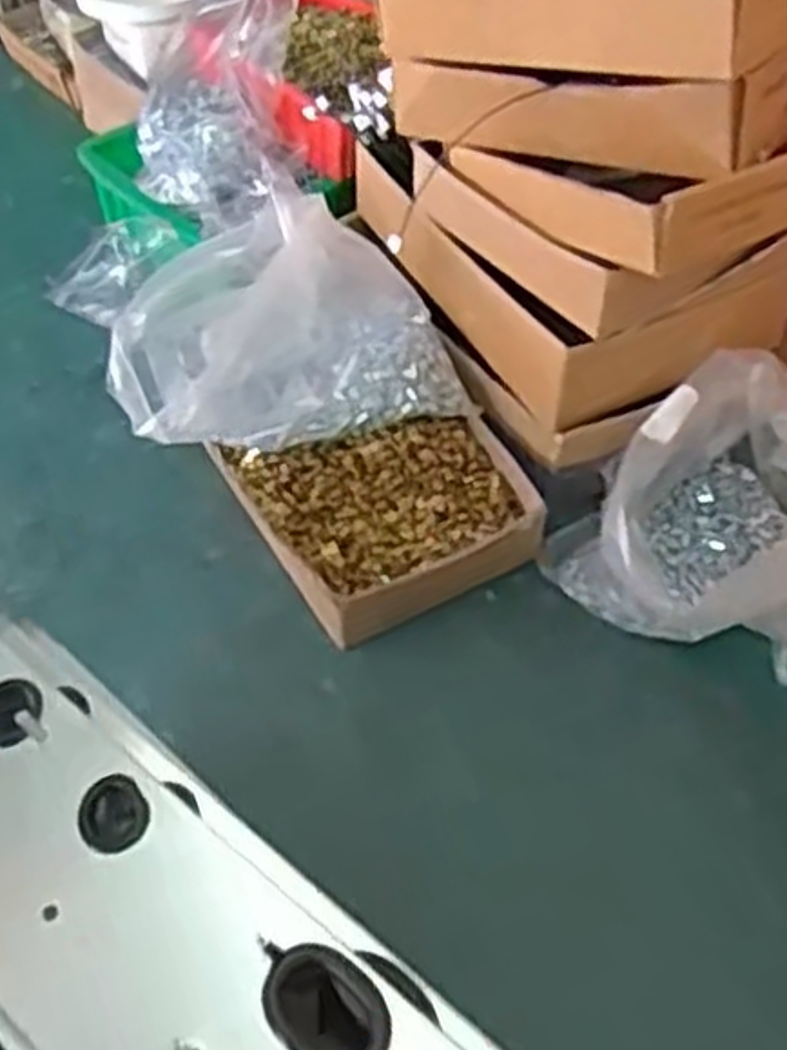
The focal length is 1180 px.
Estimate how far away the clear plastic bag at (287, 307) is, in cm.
72.0
